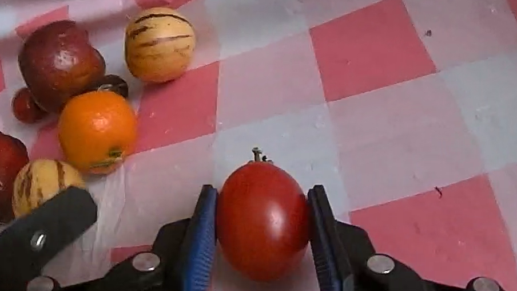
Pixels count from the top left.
Q1. Would the red tomato make it through a 0.02 meters-wide passage?
A1. No.

Q2. How far away from the viewer does the red tomato sit? (Unit: metres) Digits only.
A2. 0.103

